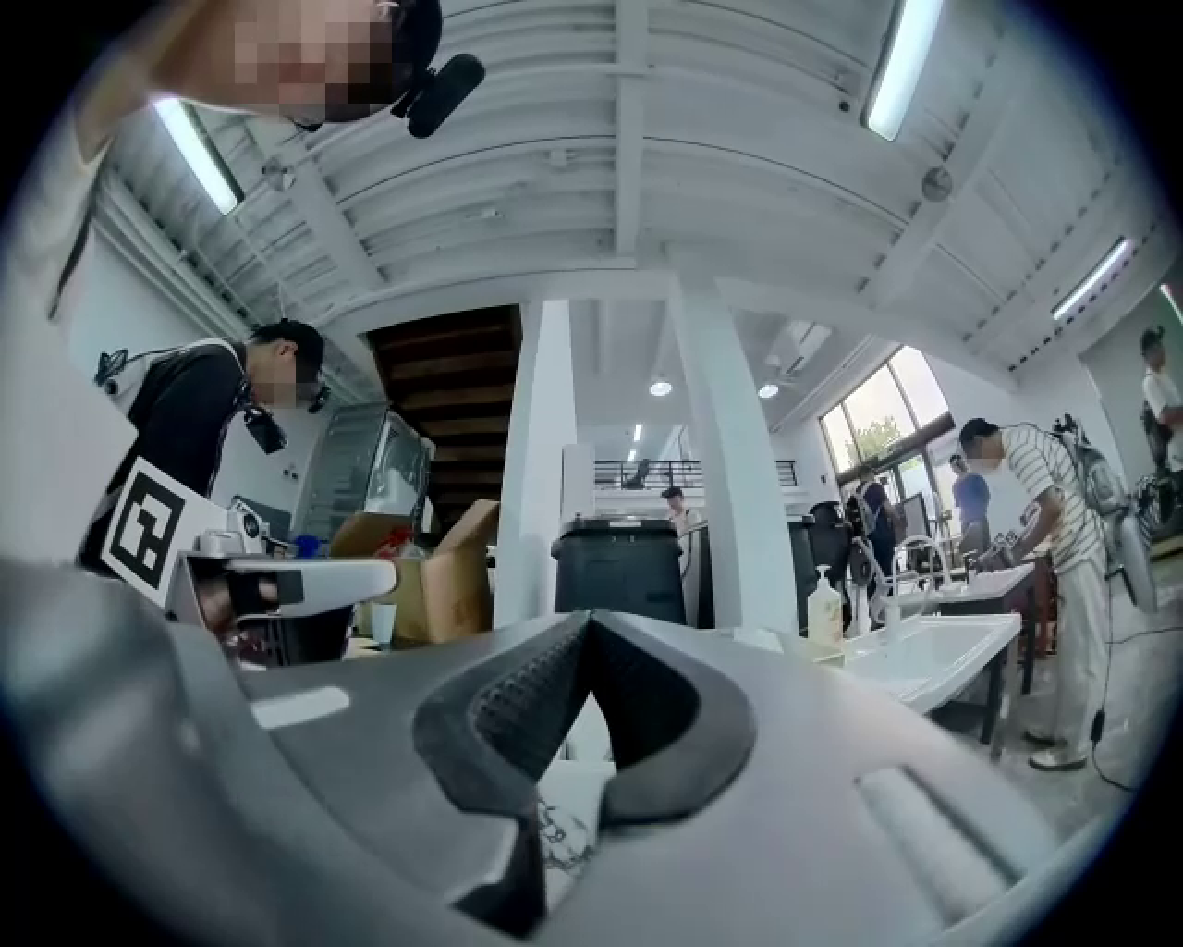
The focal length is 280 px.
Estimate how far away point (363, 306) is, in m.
1.422
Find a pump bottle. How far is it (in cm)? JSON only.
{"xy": [825, 613], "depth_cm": 64.0}
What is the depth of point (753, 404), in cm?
100.7
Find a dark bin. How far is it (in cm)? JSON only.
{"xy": [620, 563], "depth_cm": 112.2}
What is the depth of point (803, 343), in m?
4.653
